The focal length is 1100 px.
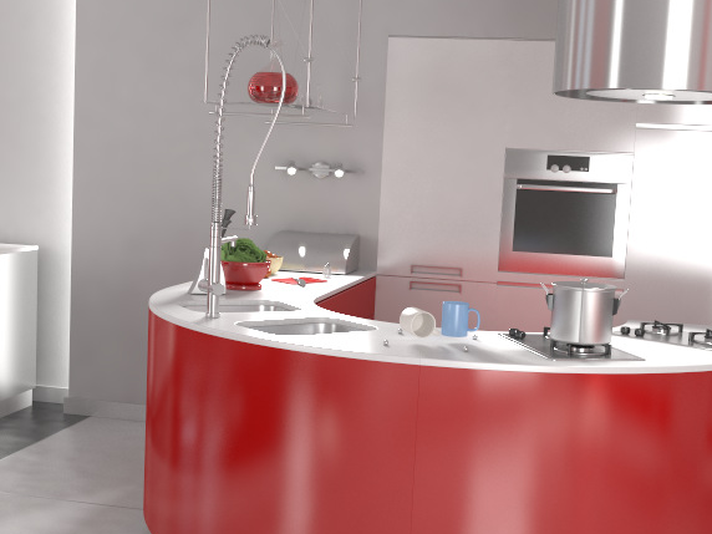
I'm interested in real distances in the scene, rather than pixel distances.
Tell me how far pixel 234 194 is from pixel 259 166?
0.20m

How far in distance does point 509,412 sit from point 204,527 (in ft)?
3.53

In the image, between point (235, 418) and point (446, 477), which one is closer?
point (446, 477)

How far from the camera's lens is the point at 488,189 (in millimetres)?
5359

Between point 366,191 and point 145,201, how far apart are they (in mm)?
1175

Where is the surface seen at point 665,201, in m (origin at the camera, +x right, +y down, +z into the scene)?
(1.45, -0.31, 5.19)

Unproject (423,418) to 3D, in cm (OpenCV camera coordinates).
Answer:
(19, 42, 306)

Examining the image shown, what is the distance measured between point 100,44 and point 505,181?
7.23ft

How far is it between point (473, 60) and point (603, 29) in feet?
7.17

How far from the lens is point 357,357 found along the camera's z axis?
3.10m

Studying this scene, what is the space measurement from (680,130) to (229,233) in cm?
226

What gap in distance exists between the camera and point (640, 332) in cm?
363

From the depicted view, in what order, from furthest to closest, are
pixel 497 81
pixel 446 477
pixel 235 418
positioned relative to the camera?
pixel 497 81
pixel 235 418
pixel 446 477

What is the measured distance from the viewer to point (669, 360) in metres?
3.21

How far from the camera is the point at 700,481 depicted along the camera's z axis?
321 centimetres

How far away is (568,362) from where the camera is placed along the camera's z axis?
3.08 metres

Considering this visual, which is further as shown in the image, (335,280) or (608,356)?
(335,280)

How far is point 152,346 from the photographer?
3.82m

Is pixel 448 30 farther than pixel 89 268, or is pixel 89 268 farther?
pixel 89 268

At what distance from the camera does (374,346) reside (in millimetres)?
3200

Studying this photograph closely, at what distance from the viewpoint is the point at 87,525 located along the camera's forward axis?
13.6ft

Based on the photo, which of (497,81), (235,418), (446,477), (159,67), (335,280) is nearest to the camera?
(446,477)

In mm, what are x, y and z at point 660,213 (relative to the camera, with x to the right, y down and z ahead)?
(1429, -250, 5199)
